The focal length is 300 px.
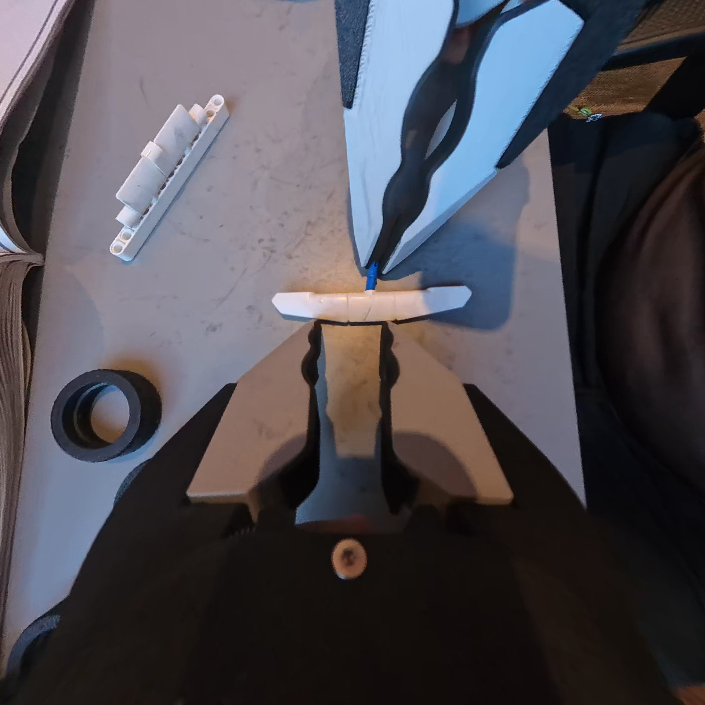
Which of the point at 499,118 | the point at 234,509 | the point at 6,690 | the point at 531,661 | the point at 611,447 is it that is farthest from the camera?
the point at 611,447

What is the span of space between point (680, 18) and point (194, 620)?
1.143 ft

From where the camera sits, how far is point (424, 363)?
10.4cm

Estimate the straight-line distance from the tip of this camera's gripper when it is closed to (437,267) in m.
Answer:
0.055

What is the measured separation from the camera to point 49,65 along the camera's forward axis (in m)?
0.160

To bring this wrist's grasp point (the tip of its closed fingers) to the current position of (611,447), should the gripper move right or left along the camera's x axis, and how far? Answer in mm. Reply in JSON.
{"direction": "right", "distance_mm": 207}

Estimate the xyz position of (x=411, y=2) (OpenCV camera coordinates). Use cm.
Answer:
(1.7, -10.3, 8.7)

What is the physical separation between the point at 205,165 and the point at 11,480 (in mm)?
188

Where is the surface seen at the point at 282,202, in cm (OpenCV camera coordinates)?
(-3.9, -8.2, 16.3)

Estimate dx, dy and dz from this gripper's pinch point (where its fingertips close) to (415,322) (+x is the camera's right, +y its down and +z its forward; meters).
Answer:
(0.033, -0.001, 0.003)

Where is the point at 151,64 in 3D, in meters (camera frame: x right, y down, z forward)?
(-0.117, -0.168, 0.172)

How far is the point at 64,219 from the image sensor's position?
162 mm

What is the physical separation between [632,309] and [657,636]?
0.243 metres

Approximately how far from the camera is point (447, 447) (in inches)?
2.90

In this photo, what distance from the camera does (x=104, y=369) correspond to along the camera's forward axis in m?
0.140

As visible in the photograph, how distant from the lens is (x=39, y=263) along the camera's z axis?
0.156 metres

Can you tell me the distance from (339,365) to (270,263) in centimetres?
6.7

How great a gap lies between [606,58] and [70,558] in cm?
29.2

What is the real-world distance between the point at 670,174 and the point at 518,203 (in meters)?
0.186

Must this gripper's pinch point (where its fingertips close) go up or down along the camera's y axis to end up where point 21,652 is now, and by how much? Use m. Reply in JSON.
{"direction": "down", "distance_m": 0.141}

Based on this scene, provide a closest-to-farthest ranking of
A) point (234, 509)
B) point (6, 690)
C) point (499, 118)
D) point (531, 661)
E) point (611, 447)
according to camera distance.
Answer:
point (531, 661), point (234, 509), point (499, 118), point (6, 690), point (611, 447)

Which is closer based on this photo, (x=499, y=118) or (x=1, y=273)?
(x=499, y=118)

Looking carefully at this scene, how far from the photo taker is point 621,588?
21.9cm

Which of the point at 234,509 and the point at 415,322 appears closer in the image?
the point at 234,509

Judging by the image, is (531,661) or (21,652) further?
(21,652)

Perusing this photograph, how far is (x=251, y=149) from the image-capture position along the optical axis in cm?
16.6

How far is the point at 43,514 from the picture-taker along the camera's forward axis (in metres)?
0.144
